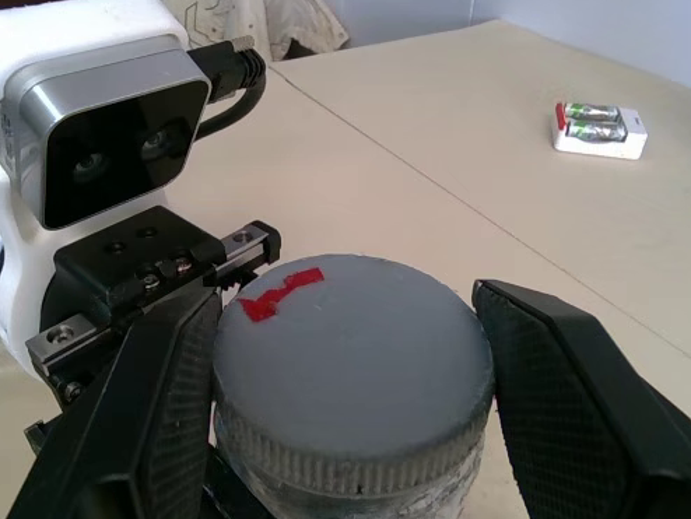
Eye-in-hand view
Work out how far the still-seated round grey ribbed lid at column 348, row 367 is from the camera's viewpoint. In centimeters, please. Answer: 9.0 centimeters.
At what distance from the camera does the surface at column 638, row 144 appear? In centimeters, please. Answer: 49.9 centimeters.
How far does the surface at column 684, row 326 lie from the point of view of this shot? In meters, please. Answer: 0.341 meters.
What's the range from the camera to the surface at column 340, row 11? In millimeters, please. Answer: 1129 millimeters.
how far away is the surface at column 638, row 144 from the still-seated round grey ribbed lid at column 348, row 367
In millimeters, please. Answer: 496 millimeters.
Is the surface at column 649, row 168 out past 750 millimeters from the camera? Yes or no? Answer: No.
